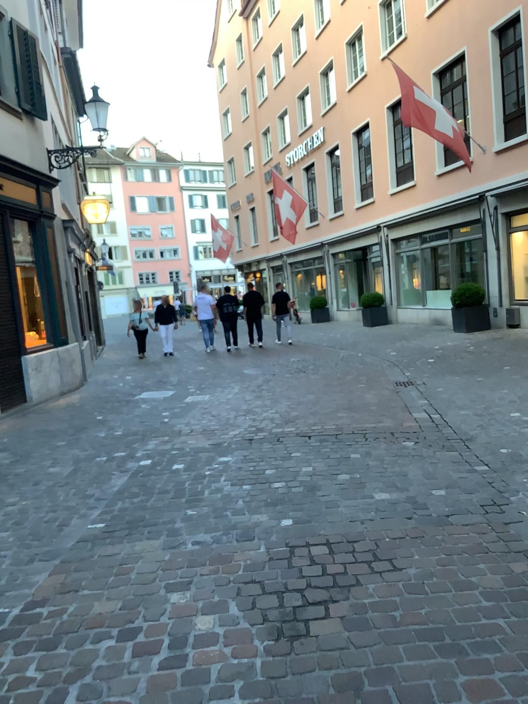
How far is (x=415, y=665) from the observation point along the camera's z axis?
1.99 meters

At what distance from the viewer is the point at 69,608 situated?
2617mm

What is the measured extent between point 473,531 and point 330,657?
51.1 inches

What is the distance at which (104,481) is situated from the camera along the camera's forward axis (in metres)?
4.47

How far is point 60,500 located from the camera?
13.5ft

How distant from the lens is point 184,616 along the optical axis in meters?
2.43

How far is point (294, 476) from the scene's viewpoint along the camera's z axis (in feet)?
13.8

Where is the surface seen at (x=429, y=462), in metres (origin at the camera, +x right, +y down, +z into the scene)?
(1.20, 0.85, 4.27)

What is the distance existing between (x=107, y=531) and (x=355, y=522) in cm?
145

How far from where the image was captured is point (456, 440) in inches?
187

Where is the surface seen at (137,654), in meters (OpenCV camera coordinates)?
(-0.47, 1.16, 2.20)

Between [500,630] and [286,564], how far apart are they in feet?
3.27

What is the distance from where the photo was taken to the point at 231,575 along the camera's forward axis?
9.02 ft

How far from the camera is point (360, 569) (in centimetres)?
270

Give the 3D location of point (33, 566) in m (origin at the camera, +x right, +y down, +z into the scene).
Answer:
(-1.21, 1.17, 3.11)
